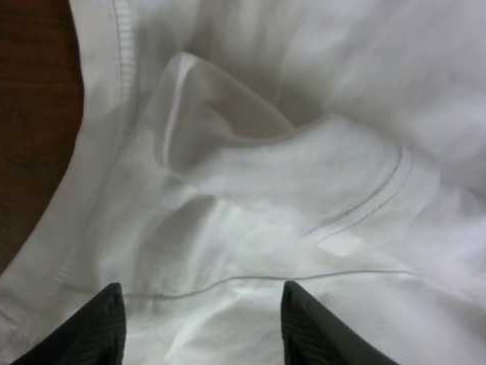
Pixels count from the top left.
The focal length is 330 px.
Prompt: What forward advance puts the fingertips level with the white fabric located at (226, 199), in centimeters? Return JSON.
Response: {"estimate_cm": 5.5}

